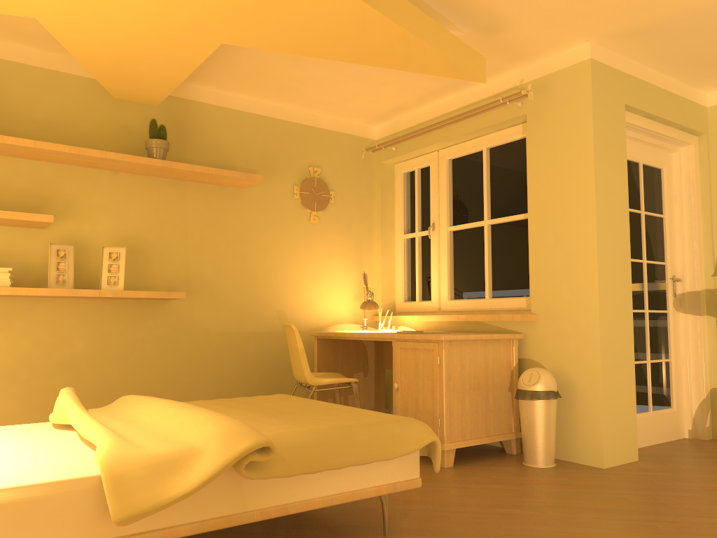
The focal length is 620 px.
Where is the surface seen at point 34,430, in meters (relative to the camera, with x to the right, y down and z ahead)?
(-1.23, 0.61, 2.35)

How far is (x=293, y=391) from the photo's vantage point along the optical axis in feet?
13.8

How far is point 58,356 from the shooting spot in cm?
364

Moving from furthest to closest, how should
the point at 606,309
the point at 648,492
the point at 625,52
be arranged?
1. the point at 625,52
2. the point at 606,309
3. the point at 648,492

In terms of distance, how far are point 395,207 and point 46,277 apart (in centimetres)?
268

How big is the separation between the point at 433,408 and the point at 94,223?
232 cm

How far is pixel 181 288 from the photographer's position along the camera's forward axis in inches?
161

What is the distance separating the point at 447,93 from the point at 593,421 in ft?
7.82

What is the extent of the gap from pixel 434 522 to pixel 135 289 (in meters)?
2.41

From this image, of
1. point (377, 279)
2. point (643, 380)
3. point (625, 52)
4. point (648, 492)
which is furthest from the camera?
point (377, 279)

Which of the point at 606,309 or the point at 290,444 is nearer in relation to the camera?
the point at 290,444

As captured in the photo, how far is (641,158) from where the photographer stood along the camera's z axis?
4.17m

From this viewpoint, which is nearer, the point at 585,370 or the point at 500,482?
the point at 500,482

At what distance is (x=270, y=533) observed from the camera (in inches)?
92.1

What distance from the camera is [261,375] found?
4.40 m

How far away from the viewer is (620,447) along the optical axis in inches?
137

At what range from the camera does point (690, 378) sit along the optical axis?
4271 millimetres

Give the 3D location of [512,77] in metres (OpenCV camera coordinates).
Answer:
(1.00, -1.24, 4.02)

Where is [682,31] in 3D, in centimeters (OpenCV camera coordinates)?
(180, -132, 345)

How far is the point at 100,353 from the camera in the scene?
3772mm

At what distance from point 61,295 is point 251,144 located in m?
1.72

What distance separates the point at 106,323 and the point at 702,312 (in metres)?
3.93

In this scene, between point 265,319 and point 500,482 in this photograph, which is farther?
point 265,319
